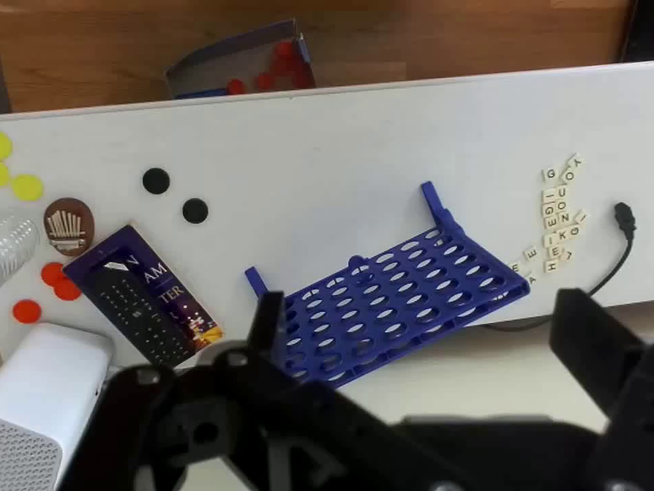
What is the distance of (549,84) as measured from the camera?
2.112 ft

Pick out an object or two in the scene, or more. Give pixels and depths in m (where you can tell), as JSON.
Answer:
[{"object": "table", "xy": [157, 181], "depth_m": 0.614}, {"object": "cable", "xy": [624, 219]}]

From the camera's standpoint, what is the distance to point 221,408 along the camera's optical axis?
112 mm

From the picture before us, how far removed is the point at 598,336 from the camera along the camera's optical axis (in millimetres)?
133

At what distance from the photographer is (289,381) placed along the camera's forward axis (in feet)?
0.340

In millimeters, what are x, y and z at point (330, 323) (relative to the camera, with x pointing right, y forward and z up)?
(3, 543, -85)

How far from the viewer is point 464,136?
25.62 inches

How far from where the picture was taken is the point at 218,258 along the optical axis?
661 millimetres

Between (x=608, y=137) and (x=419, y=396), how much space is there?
435mm

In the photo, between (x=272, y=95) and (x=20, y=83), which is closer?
(x=272, y=95)

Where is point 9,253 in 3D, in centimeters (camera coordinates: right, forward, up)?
(-33.3, 52.5, -0.8)

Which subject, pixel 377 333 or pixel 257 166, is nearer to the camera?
pixel 377 333

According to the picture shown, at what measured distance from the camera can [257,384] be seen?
10.6 cm

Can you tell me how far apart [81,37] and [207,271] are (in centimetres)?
80.4

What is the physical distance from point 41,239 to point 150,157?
16.4cm

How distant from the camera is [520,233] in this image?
2.307ft

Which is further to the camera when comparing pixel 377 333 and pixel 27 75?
pixel 27 75

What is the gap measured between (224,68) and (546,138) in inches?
25.49
